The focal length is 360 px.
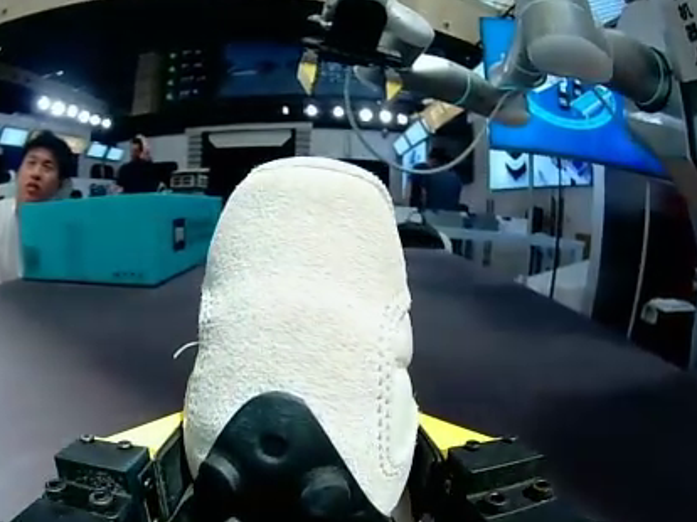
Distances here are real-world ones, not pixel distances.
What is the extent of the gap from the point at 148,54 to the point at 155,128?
143.1cm

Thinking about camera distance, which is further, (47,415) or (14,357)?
(14,357)

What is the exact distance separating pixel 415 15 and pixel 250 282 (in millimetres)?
646

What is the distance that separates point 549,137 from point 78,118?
678.0 cm

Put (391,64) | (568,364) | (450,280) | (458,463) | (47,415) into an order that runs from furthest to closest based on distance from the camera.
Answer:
(450,280)
(391,64)
(568,364)
(47,415)
(458,463)

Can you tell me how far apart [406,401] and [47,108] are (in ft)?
23.564

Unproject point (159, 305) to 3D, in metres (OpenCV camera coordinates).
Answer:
(-0.228, 0.053, 0.385)

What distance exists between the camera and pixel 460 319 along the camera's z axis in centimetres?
41.7

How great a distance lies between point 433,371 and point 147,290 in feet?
1.314

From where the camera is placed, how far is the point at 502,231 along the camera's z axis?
7.585 feet

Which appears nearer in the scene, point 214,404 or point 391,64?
point 214,404

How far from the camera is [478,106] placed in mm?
744

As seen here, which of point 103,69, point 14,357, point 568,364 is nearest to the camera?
point 14,357

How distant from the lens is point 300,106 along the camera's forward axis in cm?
548.8

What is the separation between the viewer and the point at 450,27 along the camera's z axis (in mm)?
4955

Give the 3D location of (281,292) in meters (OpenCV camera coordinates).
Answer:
(-0.015, 0.007, 0.081)

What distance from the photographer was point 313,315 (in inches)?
3.12

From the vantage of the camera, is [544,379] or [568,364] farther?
[568,364]

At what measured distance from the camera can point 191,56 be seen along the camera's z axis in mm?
4880

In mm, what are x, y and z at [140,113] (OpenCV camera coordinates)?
(-3442, -2600, 4957)

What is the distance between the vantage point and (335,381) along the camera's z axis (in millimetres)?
74

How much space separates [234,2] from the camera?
472.4 centimetres

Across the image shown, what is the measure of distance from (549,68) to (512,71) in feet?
0.878
